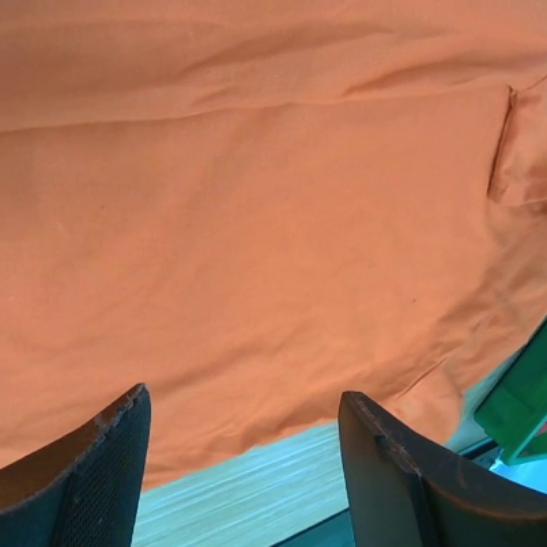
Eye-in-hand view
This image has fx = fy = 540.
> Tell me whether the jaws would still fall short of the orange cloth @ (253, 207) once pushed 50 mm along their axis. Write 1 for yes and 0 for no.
1
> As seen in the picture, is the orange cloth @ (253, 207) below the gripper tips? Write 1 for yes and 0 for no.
0
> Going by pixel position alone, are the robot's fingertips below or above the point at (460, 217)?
below
